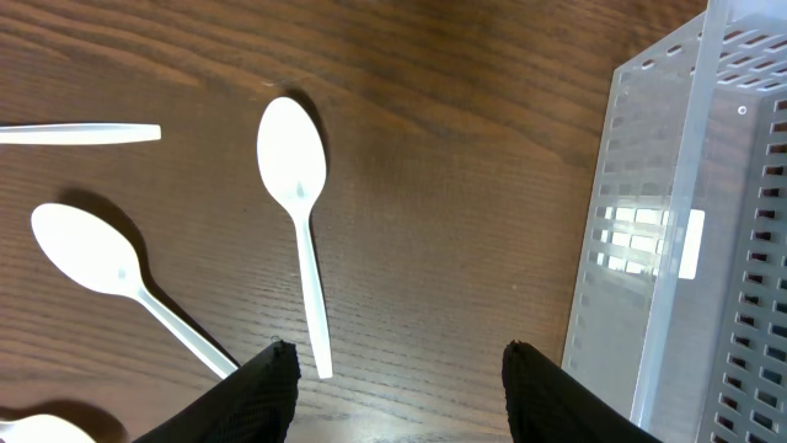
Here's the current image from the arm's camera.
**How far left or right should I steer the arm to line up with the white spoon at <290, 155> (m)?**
0.06 m to the left

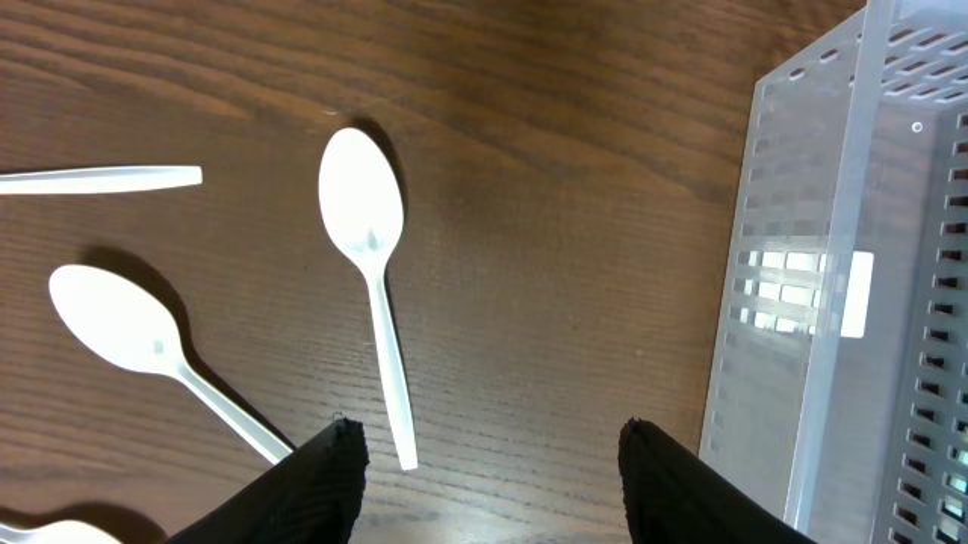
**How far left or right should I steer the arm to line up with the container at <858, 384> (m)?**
0.20 m to the right

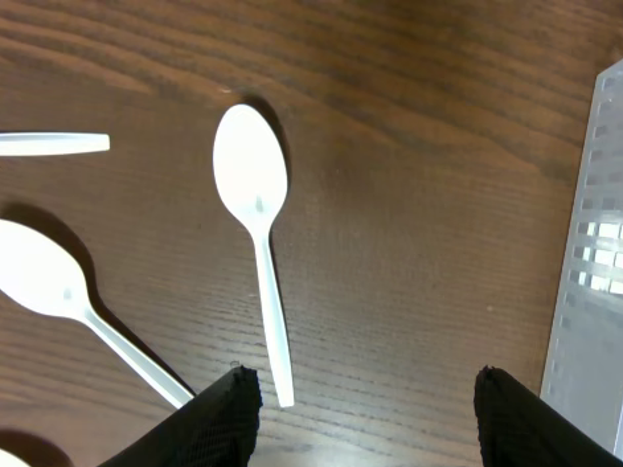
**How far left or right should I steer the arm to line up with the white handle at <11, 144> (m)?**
0.19 m to the left

